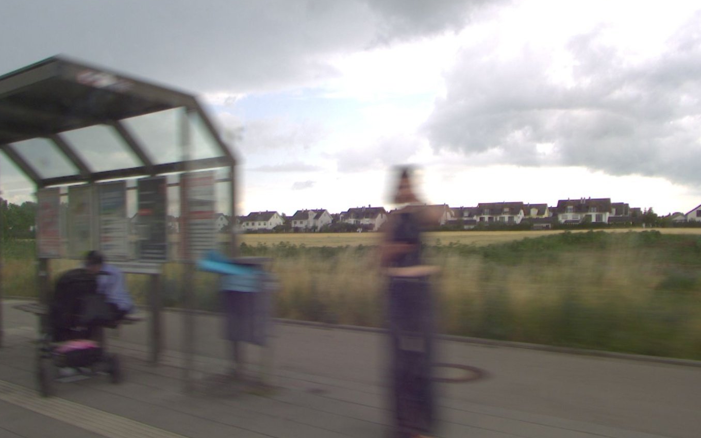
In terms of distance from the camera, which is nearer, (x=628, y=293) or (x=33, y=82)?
(x=33, y=82)

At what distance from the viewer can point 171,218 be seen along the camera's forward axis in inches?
204

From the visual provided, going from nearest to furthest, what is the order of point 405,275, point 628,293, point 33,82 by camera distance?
point 405,275
point 33,82
point 628,293

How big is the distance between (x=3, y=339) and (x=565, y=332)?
731cm

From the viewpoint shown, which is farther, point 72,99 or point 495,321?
point 495,321

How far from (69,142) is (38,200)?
1.22 m

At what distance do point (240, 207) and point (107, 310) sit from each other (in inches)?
58.0

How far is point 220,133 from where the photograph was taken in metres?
4.73

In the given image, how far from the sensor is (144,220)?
5504 millimetres

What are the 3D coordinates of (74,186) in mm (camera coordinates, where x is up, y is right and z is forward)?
(376, -3362, 6215)

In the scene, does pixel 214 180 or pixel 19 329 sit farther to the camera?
pixel 19 329

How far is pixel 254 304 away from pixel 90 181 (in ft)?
10.7

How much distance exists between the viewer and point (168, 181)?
528 centimetres

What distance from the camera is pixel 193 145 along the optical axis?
4564 millimetres

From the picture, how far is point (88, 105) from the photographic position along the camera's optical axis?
4757 millimetres

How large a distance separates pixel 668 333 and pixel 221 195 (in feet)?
16.8

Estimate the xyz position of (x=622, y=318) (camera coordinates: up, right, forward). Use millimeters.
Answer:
(-1135, 3230, 5938)

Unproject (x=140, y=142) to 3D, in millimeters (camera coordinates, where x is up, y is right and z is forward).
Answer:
(770, -2206, 5366)

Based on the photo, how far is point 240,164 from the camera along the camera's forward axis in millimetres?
4904

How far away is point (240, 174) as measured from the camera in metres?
4.95

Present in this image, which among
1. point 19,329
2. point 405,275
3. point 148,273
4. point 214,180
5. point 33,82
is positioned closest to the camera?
point 405,275

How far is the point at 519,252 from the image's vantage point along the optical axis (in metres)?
34.0

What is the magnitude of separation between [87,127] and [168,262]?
1.66 meters
